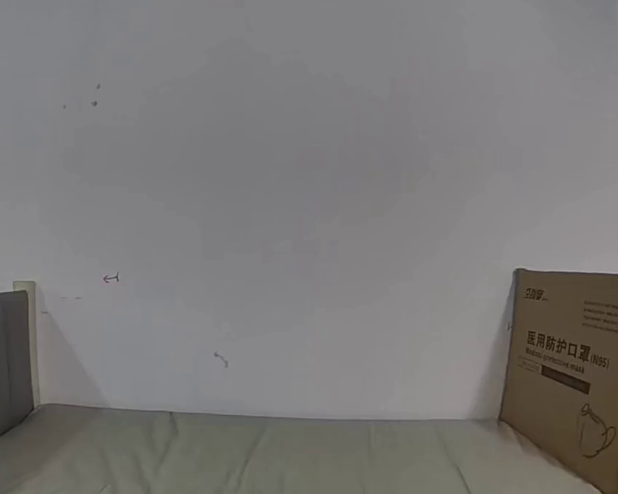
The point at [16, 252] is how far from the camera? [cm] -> ~105cm
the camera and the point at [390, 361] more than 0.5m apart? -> yes
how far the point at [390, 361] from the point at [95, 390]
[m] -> ~0.90m
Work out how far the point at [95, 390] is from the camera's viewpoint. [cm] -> ~106cm
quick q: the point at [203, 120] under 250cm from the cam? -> yes
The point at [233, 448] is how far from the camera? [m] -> ~0.86m
